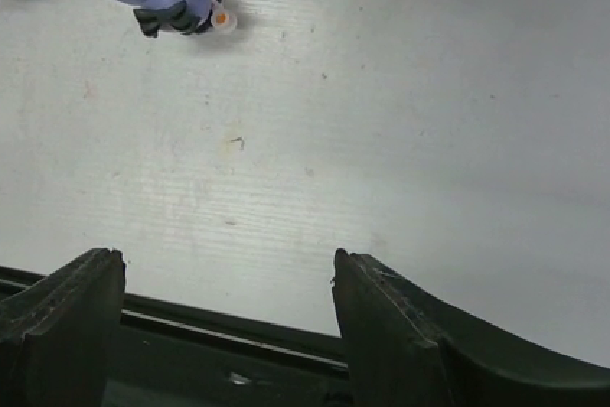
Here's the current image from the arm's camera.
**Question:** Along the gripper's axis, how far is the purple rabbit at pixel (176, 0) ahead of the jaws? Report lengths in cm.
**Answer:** 15.7 centimeters

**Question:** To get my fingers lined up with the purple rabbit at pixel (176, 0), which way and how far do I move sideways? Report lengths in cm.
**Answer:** left 2.3 centimeters

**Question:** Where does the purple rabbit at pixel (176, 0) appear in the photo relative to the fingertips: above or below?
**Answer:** above

